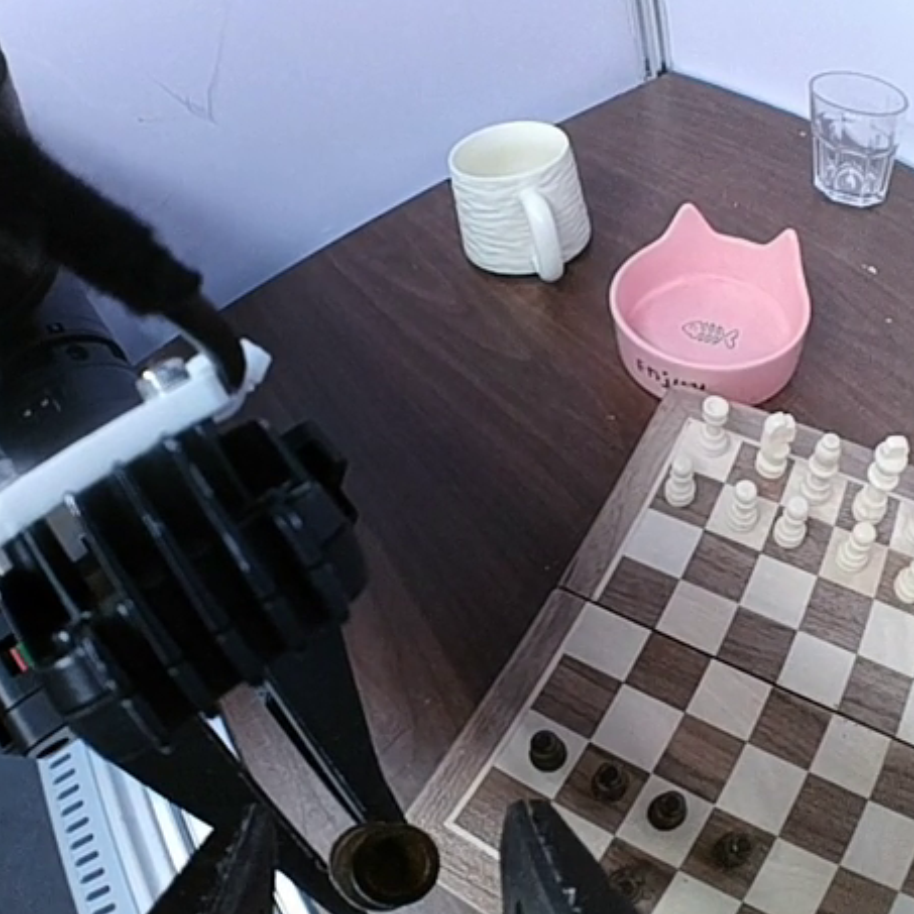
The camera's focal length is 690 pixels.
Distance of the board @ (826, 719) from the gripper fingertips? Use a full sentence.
The straight-line distance between the gripper tips and the board @ (826, 719) is 0.238 metres.

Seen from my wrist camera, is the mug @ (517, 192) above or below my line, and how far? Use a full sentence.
In the eye-in-hand camera, the up/down gap between the gripper's aim and the mug @ (517, 192) is 0.086 metres up.

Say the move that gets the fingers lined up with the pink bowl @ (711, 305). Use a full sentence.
For a straight-on approach to the pink bowl @ (711, 305), shift the end effector 0.217 metres to the right and 0.024 metres up.

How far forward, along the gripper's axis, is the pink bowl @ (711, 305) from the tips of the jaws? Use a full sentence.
Moving straight along its axis, the tool tip reaches the level of the pink bowl @ (711, 305) after 0.354 metres.

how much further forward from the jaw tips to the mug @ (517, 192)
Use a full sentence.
Looking down the gripper's axis, the fingertips are behind the mug @ (517, 192) by 0.411 metres.

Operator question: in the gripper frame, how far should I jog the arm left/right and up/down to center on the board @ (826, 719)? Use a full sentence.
In the gripper's own frame, pointing the fingers straight at the board @ (826, 719) calls for a shift of 0.186 metres to the right and 0.101 metres down.

